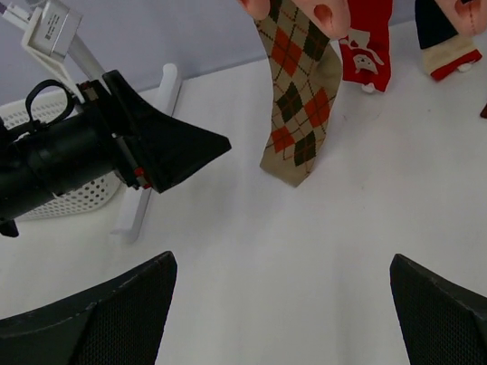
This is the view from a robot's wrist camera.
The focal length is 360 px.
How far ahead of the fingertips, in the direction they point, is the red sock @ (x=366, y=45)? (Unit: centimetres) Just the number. 38.0
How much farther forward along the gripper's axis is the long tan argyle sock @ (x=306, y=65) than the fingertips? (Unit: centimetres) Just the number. 28.9
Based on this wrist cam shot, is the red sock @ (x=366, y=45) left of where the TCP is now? No
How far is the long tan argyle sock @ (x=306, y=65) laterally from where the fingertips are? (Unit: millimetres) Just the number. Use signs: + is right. +21
